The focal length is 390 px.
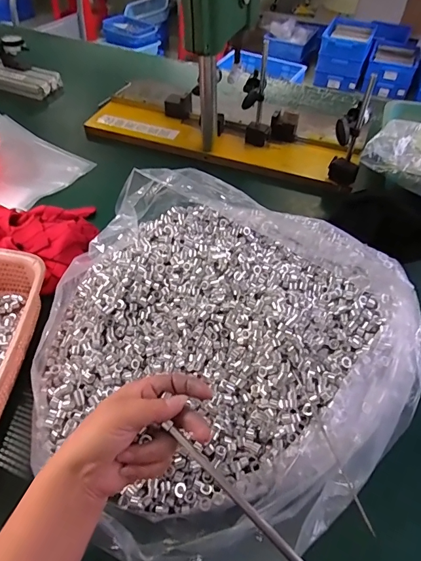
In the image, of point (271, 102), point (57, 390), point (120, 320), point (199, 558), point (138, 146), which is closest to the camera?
point (199, 558)

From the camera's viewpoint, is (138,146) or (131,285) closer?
(131,285)

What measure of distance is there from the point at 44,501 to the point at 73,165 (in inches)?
26.45

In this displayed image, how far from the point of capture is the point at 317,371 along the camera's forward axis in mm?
450

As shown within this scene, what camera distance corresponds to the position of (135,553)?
0.36m

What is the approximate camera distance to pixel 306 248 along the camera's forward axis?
0.58 m

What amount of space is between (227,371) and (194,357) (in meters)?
0.05

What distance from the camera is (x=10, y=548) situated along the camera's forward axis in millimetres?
312

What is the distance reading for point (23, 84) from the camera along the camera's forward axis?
98.7cm

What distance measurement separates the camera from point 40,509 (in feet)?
1.06

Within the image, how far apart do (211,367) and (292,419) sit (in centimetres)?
11.2

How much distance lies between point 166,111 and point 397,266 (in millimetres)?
611

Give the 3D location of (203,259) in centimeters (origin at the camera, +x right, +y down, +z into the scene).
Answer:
(-0.9, -2.9, 53.2)

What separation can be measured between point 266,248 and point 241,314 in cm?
12.6

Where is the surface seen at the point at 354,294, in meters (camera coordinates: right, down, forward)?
(0.188, 0.018, 0.509)

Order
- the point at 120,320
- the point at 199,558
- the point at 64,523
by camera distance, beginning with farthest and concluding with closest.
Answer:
the point at 120,320, the point at 199,558, the point at 64,523

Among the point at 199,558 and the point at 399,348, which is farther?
the point at 399,348

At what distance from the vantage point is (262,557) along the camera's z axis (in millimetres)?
351

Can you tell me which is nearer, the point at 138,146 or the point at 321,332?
the point at 321,332

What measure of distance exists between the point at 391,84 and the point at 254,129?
82.79 inches

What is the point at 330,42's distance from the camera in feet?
7.79

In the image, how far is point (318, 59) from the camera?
2448 millimetres

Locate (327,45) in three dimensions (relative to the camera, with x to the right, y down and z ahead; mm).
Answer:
(719, -1439, 2394)
